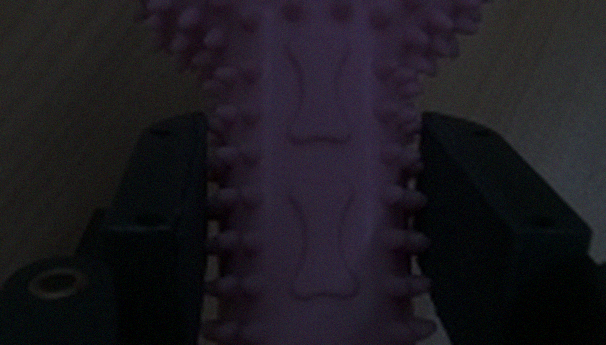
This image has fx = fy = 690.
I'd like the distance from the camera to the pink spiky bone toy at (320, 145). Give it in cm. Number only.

8.3

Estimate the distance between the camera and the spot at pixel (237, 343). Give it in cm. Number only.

8.0

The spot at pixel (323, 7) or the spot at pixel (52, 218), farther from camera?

spot at pixel (52, 218)

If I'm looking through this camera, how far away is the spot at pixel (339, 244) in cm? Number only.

8.1

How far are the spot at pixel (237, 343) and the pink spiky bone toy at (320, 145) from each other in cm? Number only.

2.5

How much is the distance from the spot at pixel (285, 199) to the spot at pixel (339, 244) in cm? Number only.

0.8

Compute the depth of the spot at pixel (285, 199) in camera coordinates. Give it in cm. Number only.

8.2

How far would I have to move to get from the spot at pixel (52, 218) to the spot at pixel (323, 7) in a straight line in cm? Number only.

10.3

